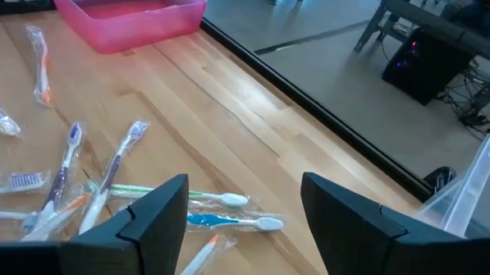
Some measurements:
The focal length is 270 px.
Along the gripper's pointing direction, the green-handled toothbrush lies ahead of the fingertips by 16.6 cm.
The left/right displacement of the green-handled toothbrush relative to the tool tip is 12.4 cm to the left.
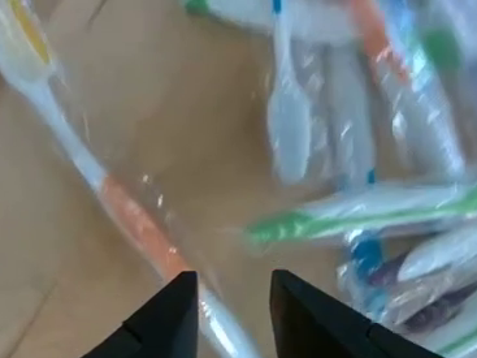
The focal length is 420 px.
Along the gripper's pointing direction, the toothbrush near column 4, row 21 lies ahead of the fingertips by 4.1 cm.
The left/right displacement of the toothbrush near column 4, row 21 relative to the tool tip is 7.0 cm to the left.
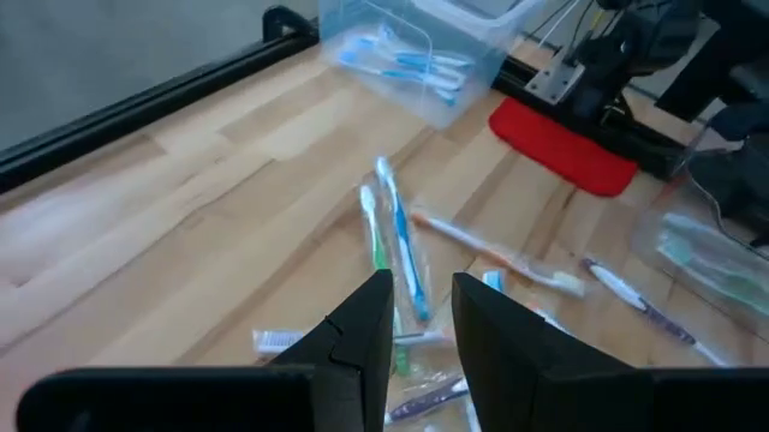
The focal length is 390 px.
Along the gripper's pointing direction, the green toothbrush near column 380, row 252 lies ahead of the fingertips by 22.9 cm.
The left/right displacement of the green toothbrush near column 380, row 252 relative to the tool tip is 1.8 cm to the left.
